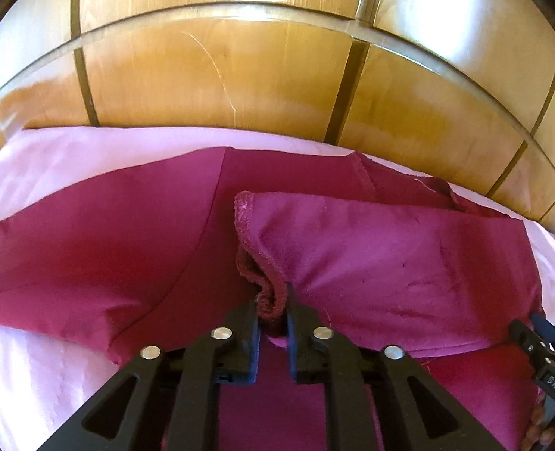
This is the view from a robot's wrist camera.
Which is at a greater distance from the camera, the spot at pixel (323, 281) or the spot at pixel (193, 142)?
The spot at pixel (193, 142).

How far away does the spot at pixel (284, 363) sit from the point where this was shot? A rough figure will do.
~4 inches.

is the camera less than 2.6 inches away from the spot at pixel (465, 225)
No.

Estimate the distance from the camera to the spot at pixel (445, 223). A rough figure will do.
~5 inches.

